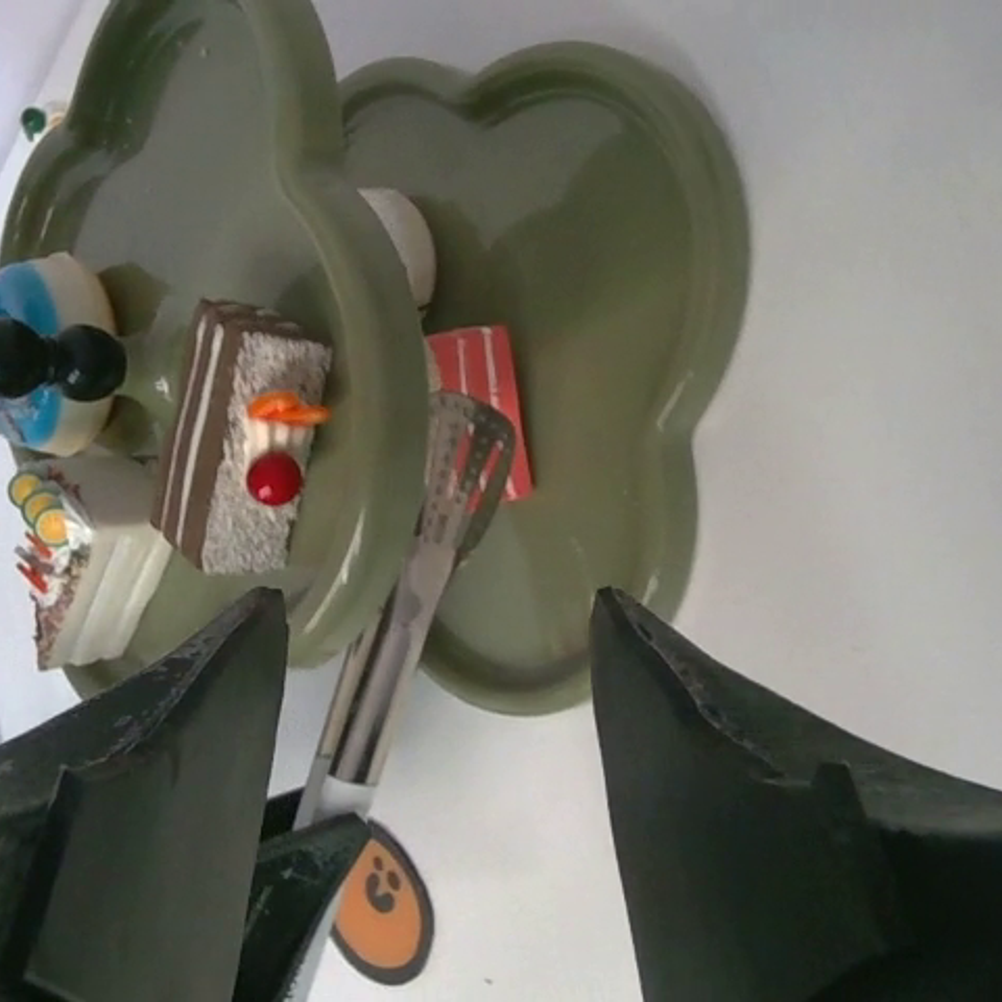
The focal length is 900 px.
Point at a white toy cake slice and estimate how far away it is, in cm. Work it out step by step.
Pixel: (253, 412)
Endpoints: (213, 572), (273, 314)
Apparent size = √((273 - 213)² + (572 - 314)²) = 265 px
Physical size ≈ 6.7 cm
Depth = focal length × physical size / apparent size = 900 × 6.7 / 265 = 22.8 cm
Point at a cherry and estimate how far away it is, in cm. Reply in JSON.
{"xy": [276, 479], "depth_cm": 21.8}
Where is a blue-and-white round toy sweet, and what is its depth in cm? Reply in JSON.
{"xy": [44, 291], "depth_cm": 28.2}
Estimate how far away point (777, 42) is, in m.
0.266
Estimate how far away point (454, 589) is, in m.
0.378
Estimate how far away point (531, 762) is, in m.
0.362
